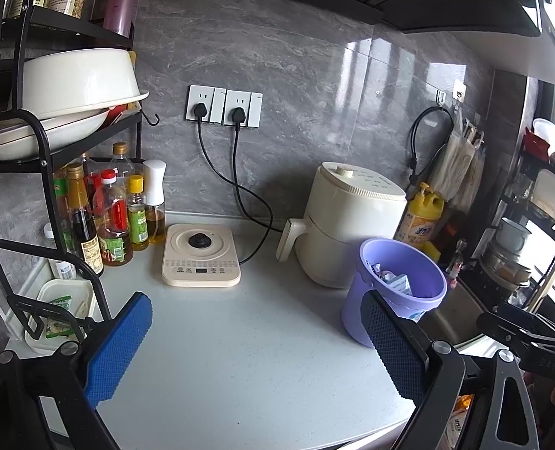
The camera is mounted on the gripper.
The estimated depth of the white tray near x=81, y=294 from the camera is 16 inches.
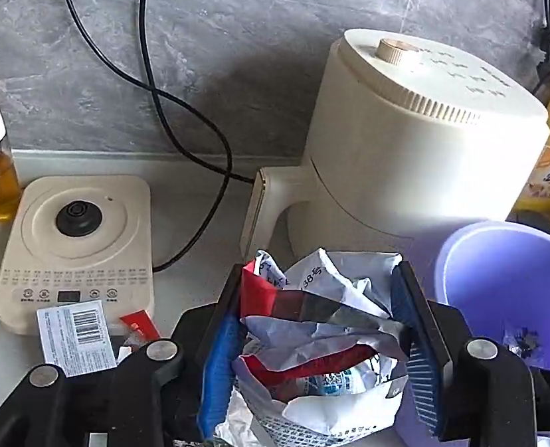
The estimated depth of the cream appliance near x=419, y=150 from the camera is 11 inches.
